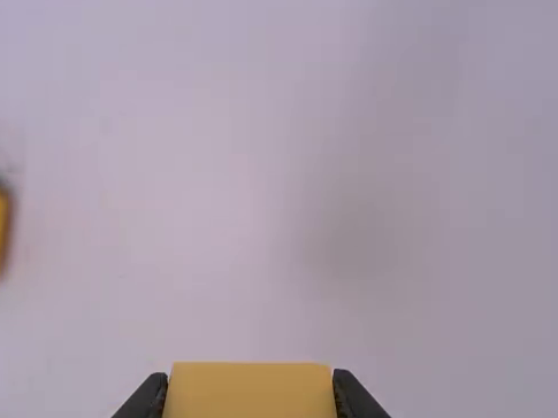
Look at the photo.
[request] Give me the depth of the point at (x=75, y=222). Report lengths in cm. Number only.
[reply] 21.3
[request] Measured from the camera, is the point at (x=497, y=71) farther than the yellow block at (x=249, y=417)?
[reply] Yes.
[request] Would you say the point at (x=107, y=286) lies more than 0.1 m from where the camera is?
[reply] Yes.
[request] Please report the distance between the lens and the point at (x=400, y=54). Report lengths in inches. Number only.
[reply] 7.1
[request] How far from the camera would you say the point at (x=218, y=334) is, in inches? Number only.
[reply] 8.3
